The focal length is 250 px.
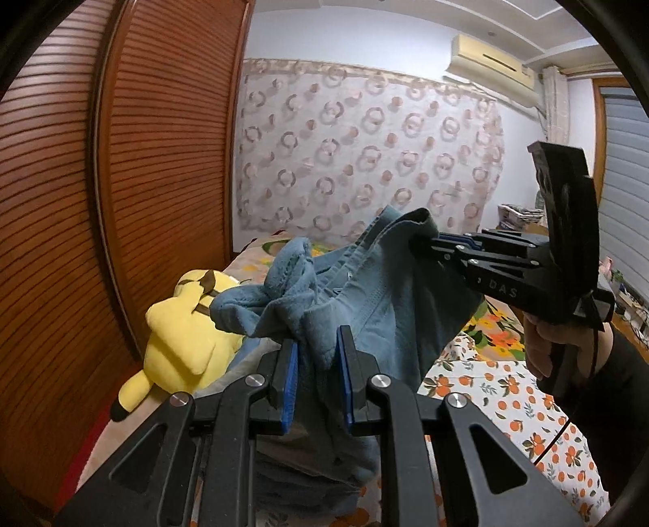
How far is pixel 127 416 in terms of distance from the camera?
0.376 m

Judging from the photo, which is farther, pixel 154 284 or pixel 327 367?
pixel 154 284

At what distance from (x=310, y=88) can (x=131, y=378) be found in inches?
81.90

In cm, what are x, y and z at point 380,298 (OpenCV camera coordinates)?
(3.8, 1.6, 15.1)

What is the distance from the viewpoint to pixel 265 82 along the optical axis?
158.3 cm

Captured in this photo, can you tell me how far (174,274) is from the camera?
775 millimetres

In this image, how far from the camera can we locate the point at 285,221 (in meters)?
2.086

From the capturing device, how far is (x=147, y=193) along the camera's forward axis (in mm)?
570

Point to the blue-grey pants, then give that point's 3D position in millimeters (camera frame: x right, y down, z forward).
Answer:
[377,300], at (36, 17, 149)

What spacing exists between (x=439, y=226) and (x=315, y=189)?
3.526 ft

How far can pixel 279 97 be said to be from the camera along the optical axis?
163.8 centimetres

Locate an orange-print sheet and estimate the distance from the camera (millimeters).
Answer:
(499,393), 298 millimeters

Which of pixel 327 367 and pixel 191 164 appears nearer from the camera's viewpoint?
pixel 327 367

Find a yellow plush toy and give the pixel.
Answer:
(187, 328)

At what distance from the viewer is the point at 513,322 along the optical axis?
3.064 feet

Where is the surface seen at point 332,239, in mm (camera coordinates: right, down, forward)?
(112, -275, 2093)

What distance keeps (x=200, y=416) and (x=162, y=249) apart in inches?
31.15

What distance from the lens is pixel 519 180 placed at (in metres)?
1.580

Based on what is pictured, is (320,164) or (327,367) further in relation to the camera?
(320,164)

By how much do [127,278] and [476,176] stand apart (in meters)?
2.268
